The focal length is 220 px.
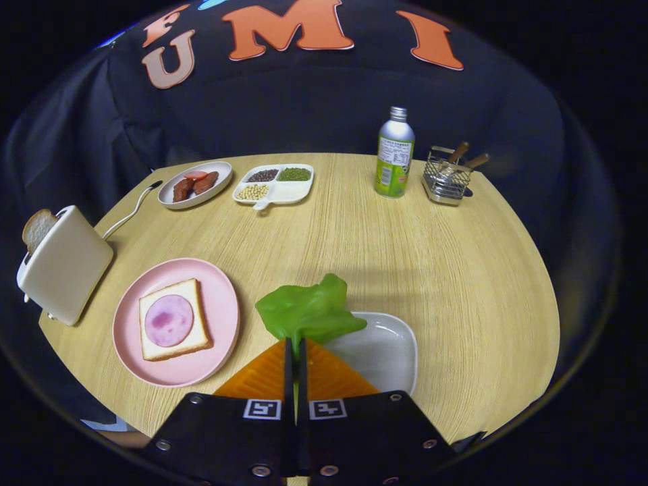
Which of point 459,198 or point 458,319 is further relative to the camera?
point 459,198

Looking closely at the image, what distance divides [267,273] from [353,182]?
0.294 meters

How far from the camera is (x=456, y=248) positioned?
315mm

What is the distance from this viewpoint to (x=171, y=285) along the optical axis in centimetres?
24.7

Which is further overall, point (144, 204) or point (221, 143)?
point (221, 143)

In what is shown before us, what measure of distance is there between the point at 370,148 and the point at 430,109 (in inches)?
9.76

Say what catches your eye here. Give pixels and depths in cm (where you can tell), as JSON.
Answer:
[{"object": "leafy greens", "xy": [310, 312], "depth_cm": 15.5}, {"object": "toaster", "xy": [65, 264]}, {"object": "tray", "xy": [389, 351], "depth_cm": 20.2}, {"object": "slice", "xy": [37, 228]}, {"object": "plate", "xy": [216, 304], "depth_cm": 24.7}]

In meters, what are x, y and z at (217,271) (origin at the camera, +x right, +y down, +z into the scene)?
(-0.135, 0.041, 0.257)

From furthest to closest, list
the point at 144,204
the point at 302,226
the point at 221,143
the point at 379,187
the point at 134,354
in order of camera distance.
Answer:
1. the point at 221,143
2. the point at 144,204
3. the point at 379,187
4. the point at 302,226
5. the point at 134,354

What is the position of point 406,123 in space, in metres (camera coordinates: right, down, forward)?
(0.145, -0.229, 0.302)

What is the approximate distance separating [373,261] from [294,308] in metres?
0.175

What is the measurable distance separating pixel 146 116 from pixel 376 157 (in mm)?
1036

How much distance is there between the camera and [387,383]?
17.7 cm

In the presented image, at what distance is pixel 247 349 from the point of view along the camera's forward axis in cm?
21.4

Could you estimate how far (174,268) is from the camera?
0.907ft

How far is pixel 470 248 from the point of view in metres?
0.314

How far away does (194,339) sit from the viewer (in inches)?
7.73

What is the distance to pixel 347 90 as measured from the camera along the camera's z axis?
18.60 inches
